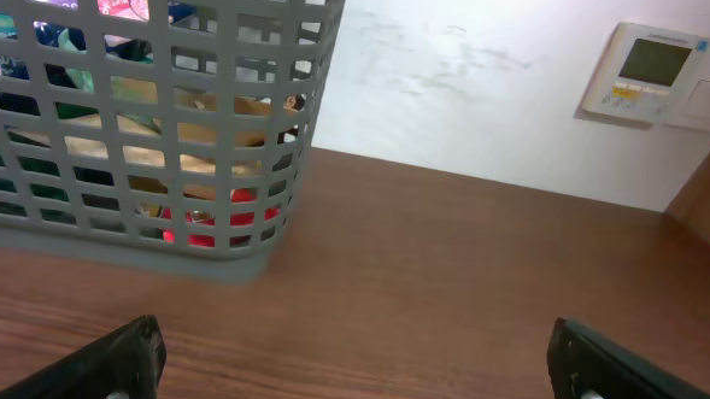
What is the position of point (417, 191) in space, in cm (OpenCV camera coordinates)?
(9.0, -1.2, 55.9)

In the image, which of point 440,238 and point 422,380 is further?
point 440,238

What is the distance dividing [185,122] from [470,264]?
32.2 cm

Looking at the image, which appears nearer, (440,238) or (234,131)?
(234,131)

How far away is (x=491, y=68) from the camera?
546 millimetres

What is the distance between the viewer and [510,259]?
1.477 ft

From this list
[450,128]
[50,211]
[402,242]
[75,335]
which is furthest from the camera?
[450,128]

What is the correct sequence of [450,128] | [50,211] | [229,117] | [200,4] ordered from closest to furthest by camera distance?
[200,4] < [229,117] < [50,211] < [450,128]

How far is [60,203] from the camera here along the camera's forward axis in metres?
0.285

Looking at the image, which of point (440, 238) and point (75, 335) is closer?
point (75, 335)

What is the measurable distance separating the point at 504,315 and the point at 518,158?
0.323 metres

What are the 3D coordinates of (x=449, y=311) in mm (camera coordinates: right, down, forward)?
(87, 103, 361)

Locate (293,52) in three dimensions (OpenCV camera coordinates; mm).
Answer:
(-37, -88, 232)

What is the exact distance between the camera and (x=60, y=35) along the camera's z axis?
8.58 inches

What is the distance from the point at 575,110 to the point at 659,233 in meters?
0.226

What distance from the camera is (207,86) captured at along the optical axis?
0.229m

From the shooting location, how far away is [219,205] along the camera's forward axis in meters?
0.282

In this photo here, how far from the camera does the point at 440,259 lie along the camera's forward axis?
428mm

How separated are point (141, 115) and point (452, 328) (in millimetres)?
292

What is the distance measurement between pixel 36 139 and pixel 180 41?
13.4 cm

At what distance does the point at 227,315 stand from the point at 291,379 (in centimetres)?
7.6

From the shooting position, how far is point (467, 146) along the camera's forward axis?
0.608m

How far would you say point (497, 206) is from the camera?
0.559 metres
